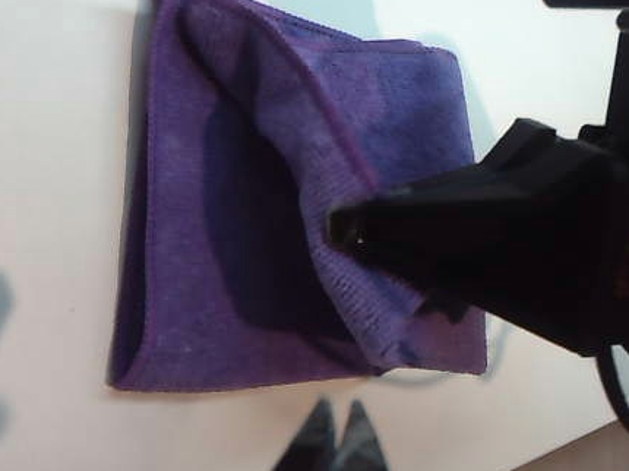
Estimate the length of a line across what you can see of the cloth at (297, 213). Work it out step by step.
Real size ≈ 14.6 cm
Edge pixels: (297, 18), (297, 381)
Size in the image = 381 − 18 = 363 px
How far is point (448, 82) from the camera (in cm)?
31.6
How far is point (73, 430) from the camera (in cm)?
20.9
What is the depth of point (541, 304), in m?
0.199
